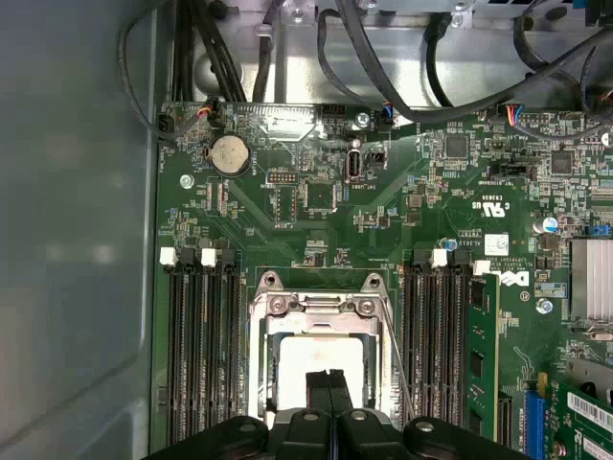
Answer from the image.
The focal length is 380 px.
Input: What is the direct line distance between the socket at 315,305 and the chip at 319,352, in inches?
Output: 0.9
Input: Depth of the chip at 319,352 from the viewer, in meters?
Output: 0.191
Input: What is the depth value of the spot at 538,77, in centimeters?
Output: 19.4
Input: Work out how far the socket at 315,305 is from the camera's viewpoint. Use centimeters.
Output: 19.4
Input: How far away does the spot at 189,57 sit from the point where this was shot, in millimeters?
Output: 208
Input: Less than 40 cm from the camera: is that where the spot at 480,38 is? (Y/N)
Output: Y
